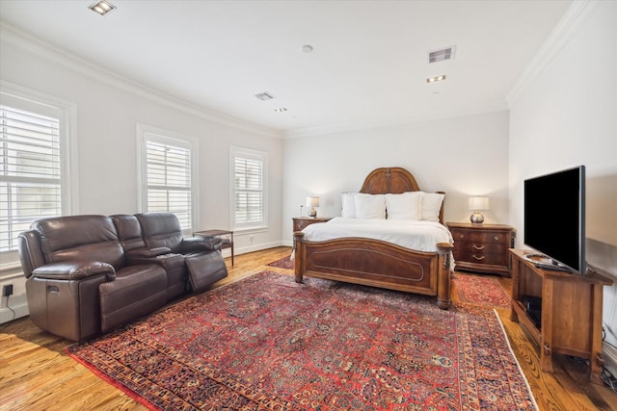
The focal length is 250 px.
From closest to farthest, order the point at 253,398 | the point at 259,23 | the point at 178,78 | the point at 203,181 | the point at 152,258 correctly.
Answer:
the point at 253,398
the point at 259,23
the point at 152,258
the point at 178,78
the point at 203,181

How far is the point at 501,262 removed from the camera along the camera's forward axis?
3.81 m

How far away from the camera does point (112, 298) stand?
215 centimetres

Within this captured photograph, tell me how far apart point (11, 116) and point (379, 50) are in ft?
12.6

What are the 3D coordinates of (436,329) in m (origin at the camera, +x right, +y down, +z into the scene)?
(1.15, 1.12, 2.25)

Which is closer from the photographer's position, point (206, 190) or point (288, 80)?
point (288, 80)

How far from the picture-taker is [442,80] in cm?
343

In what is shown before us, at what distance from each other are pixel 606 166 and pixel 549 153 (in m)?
1.07

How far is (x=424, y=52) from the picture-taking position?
9.09 feet

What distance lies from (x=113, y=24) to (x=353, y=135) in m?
4.25

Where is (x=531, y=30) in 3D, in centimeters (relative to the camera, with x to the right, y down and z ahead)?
(212, -167, 239)

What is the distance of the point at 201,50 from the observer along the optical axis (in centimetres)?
274

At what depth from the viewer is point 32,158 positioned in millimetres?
2635

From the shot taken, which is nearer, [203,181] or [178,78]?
[178,78]

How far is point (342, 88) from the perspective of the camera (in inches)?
146

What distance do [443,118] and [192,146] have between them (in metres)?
4.59

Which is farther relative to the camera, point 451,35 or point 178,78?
point 178,78

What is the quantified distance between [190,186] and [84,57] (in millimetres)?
2071

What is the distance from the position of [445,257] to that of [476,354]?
39.4 inches

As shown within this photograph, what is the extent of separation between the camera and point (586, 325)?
164 cm

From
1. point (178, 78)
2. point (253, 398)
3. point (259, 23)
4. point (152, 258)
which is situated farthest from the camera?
point (178, 78)

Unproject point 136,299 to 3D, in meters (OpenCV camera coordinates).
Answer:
(-1.61, 0.88, 2.35)

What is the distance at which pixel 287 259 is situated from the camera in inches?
190
